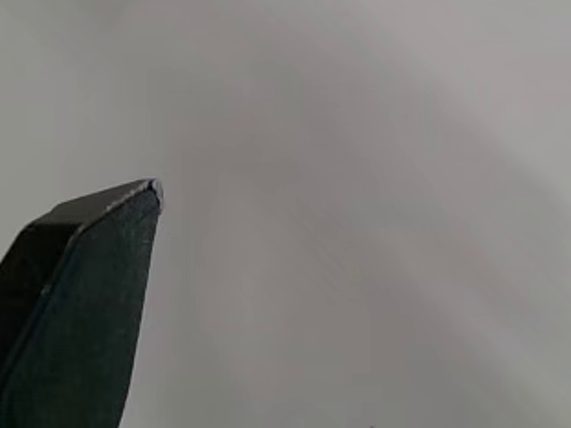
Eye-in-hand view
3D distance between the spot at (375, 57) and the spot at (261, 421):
3.3 inches
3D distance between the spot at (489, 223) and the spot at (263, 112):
2.2 inches
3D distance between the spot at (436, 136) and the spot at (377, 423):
2.4 inches
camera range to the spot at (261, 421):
5.5 inches
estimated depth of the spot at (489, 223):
5.8 inches
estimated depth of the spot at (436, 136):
6.1 inches
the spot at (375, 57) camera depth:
6.5 inches
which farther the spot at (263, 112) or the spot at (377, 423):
the spot at (263, 112)
